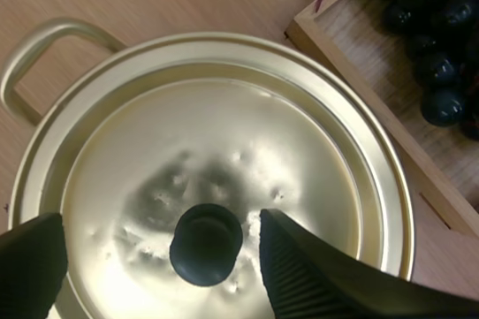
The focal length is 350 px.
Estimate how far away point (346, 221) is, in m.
0.15
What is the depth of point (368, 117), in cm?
14.0
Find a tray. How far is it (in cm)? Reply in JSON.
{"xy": [342, 35], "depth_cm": 20.4}
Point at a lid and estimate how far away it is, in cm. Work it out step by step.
Location: (232, 122)
Edge pixels: (13, 195), (407, 195)
Size in the image = 407 - 13 = 394 px
True size ≈ 16.5 cm
Distance from the camera = focal length · true size / size in the image = 350 · 16.5 / 394 = 14.7 cm
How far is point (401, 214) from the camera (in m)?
0.14
